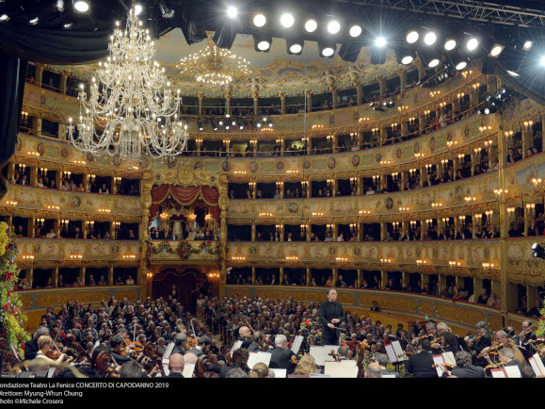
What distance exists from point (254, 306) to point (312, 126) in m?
12.9

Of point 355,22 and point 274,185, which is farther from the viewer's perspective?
point 274,185

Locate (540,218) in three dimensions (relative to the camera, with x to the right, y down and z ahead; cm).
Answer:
(880, 45, 1552)

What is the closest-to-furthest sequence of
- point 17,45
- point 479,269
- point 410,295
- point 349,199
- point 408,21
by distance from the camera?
point 17,45 → point 408,21 → point 479,269 → point 410,295 → point 349,199

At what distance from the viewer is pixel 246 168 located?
3025 centimetres

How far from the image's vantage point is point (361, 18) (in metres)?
9.64

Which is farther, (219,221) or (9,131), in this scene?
(219,221)

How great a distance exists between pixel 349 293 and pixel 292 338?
12758mm

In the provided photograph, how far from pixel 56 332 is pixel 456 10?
41.9ft

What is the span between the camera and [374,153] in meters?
27.1

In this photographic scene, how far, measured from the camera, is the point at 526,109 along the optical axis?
16065 mm

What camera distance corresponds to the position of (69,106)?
85.9 feet

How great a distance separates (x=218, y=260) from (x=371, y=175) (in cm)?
1037

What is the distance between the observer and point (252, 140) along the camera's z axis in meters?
31.0

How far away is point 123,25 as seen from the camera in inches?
519

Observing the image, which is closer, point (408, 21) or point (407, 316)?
point (408, 21)

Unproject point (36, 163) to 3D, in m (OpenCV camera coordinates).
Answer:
(-11.94, -2.07, 24.10)

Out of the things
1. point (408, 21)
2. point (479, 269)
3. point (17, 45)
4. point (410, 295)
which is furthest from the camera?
point (410, 295)

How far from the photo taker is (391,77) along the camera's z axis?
27328 millimetres

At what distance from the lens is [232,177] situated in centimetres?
3019

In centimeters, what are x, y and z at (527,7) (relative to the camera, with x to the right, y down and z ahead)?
(513, -397, 952)

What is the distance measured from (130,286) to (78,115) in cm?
1009

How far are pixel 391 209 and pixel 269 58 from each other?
1128cm
